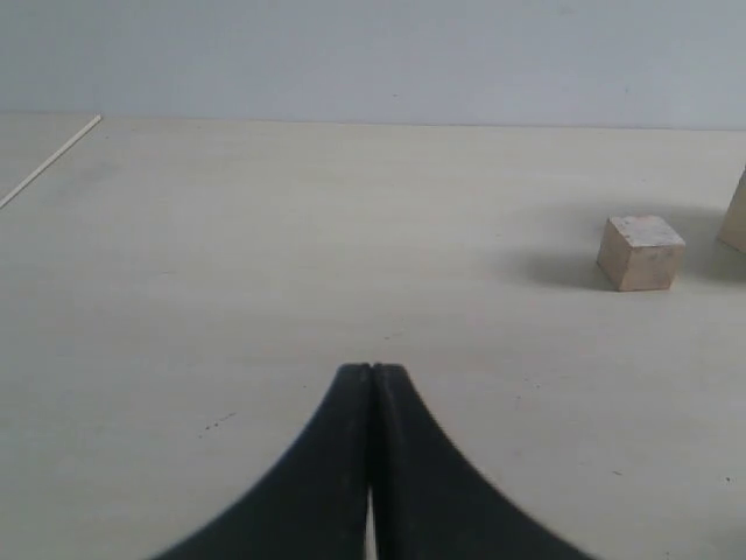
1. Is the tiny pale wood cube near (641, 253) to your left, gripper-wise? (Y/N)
N
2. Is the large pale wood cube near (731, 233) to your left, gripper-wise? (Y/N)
N
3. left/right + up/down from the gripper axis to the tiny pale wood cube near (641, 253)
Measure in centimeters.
18.6 cm to the right, then 6.8 cm down
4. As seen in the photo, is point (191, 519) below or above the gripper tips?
below
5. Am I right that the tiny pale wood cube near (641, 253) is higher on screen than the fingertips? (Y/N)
Y
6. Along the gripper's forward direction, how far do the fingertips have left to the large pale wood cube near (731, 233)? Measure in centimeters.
about 33.8 cm
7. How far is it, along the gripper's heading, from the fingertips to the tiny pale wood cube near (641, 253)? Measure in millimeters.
about 274 mm
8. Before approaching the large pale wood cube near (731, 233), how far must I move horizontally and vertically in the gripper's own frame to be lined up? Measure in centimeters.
28.5 cm to the right, then 7.5 cm down
